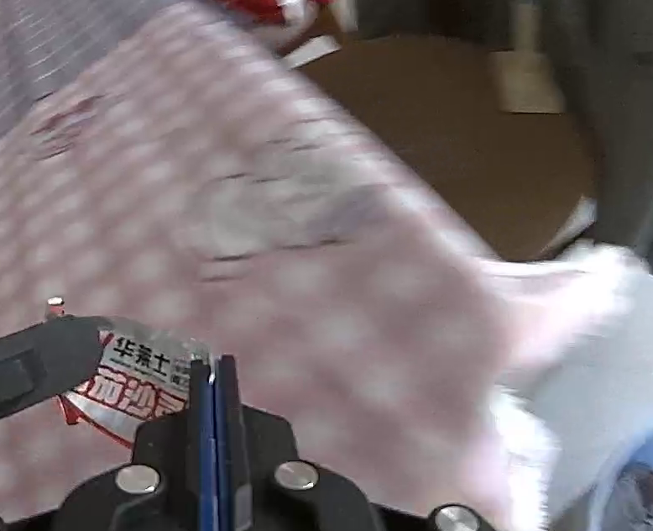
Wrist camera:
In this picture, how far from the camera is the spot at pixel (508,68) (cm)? 63.1
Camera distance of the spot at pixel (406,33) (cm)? 74.7
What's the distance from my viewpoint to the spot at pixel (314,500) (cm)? 7.4
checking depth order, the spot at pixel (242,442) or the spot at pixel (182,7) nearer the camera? spot at pixel (242,442)
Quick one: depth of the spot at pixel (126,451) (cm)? 15.9
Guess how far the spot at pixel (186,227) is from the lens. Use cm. 20.7
